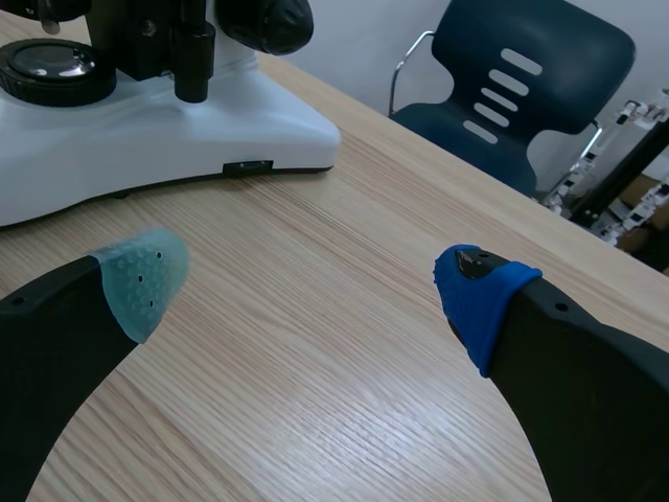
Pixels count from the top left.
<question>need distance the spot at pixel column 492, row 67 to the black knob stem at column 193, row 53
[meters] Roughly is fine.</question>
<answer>0.99 meters.</answer>
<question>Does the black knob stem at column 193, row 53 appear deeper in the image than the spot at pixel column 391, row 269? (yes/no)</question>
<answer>No.</answer>
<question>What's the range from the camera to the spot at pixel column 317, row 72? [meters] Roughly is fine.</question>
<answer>1.23 meters.</answer>
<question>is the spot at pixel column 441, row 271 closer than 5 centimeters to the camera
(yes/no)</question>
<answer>No.</answer>
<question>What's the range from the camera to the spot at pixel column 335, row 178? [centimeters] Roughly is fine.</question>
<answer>39 centimeters.</answer>
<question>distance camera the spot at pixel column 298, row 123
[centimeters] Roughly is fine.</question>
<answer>35 centimeters.</answer>
